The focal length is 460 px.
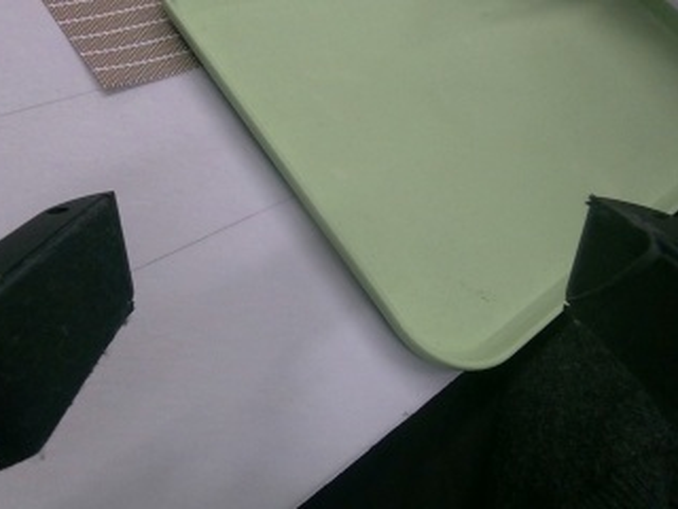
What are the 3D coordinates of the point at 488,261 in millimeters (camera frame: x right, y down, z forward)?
(72, 4, 226)

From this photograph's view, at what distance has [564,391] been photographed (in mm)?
238

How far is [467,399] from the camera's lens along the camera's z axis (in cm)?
24.9

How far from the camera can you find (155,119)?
21.3 cm

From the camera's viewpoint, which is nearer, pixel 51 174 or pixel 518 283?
pixel 51 174

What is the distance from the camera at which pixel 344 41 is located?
27.0 cm

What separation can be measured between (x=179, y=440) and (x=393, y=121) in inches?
7.35

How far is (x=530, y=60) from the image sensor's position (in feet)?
1.027

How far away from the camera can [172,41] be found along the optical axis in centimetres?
23.8

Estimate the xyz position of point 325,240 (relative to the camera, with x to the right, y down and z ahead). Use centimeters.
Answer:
(-0.6, -0.6, 20.9)

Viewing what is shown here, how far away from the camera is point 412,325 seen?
0.199 metres

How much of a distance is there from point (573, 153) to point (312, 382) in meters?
0.214

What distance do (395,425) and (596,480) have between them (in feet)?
0.331

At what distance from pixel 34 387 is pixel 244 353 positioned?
0.372 feet

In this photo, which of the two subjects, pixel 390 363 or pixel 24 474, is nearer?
pixel 24 474

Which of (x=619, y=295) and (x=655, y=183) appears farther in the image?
(x=655, y=183)

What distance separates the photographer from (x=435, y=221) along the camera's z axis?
0.750ft

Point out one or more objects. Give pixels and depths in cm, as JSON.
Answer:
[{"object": "tray", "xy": [460, 160], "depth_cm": 25.3}]
